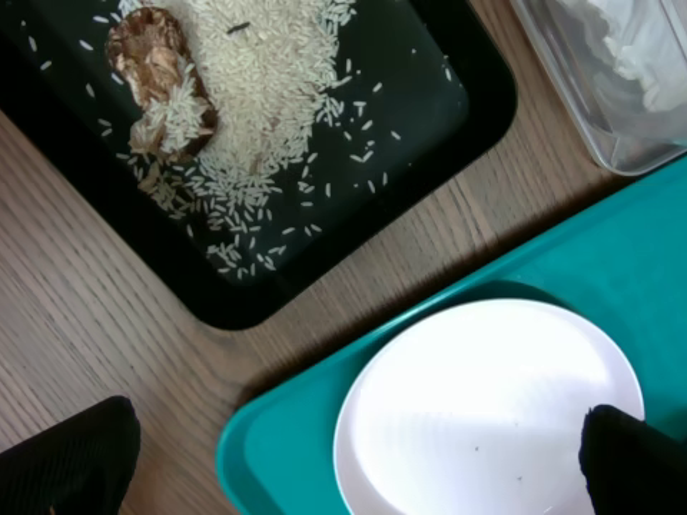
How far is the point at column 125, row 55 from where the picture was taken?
0.211 m
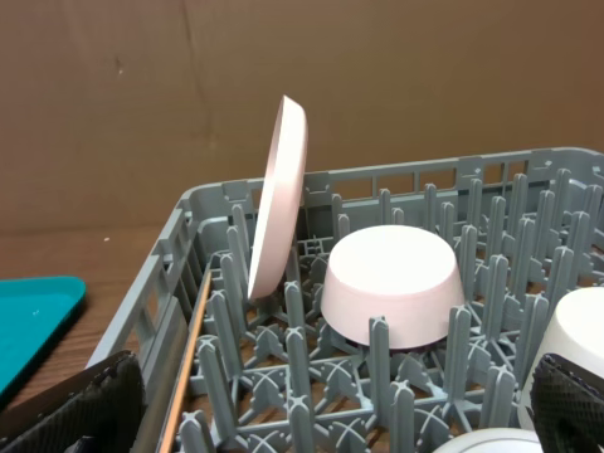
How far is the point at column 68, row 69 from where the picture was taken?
0.556 m
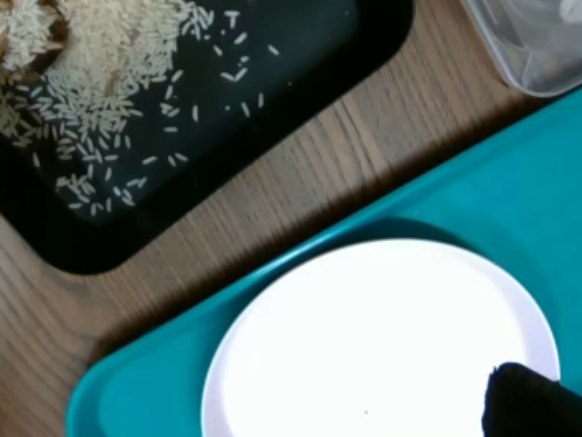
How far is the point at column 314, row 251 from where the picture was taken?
0.271 m
